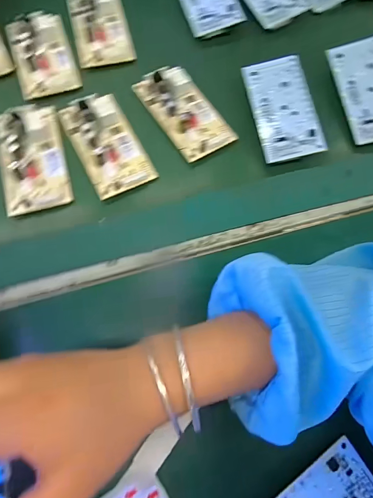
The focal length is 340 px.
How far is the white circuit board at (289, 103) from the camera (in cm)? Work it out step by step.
Edges: (270, 60), (298, 159)
True size ≈ 10.2 cm
Size in the image = √((298 − 270)² + (159 − 60)²) = 103 px
Depth = focal length × true size / size in the image = 340 × 10.2 / 103 = 33.7 cm
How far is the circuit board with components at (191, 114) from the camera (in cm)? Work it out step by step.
Edges: (152, 71), (214, 152)
True size ≈ 10.4 cm
Size in the image = √((214 − 152)² + (152 − 71)²) = 102 px
Depth = focal length × true size / size in the image = 340 × 10.4 / 102 = 34.7 cm
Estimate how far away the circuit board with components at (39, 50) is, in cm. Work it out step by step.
Edges: (31, 12), (54, 95)
True size ≈ 9.3 cm
Size in the image = √((54 − 31)² + (95 − 12)²) = 86 px
Depth = focal length × true size / size in the image = 340 × 9.3 / 86 = 36.8 cm
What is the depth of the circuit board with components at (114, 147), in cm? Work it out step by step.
Edges: (80, 98), (129, 191)
True size ≈ 10.1 cm
Size in the image = √((129 − 80)² + (191 − 98)²) = 105 px
Depth = focal length × true size / size in the image = 340 × 10.1 / 105 = 32.7 cm
